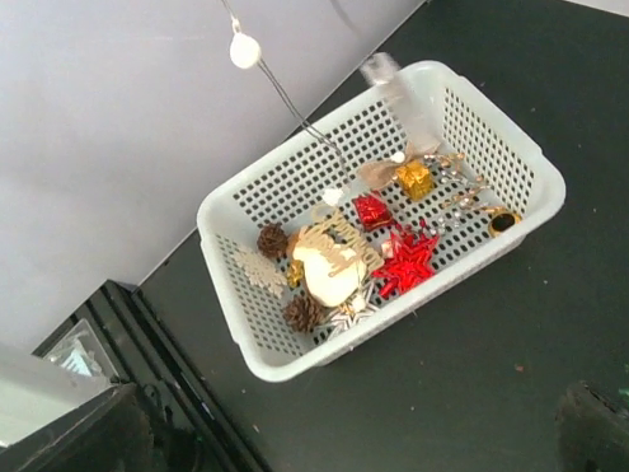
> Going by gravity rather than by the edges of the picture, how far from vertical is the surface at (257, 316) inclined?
16°
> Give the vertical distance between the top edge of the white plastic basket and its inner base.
10.0 cm
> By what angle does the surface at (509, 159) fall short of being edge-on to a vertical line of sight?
13°
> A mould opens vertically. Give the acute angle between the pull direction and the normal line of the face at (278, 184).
75°
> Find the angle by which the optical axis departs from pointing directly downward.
38°
